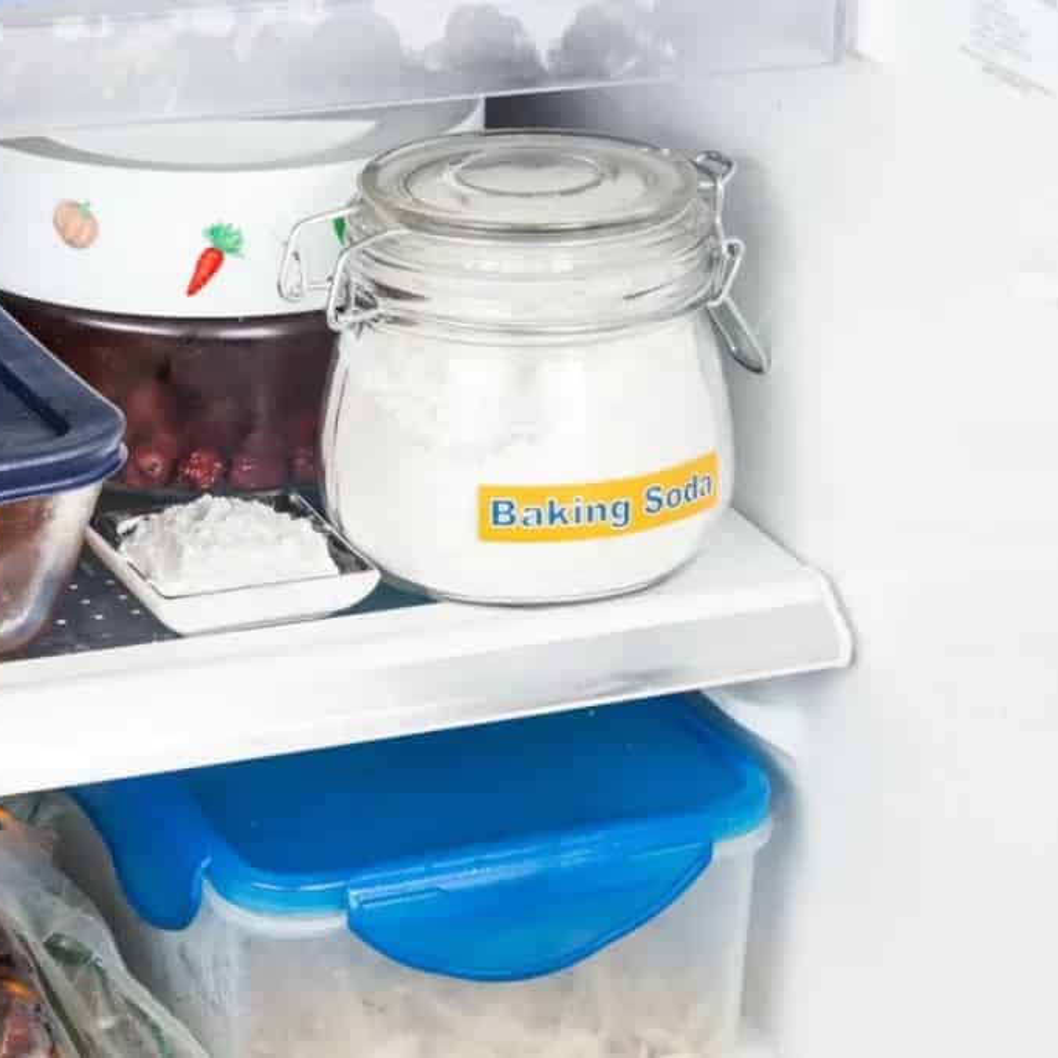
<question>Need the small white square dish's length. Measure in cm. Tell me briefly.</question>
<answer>I'd put the small white square dish at 7.1 centimetres.</answer>
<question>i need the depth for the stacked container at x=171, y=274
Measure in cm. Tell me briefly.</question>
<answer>It's 95.6 centimetres away.</answer>
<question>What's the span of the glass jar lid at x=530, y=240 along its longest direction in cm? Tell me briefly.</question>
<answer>It's about 11.1 centimetres long.</answer>
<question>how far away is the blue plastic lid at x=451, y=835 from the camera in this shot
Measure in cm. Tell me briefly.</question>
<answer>Its depth is about 96.3 centimetres.</answer>
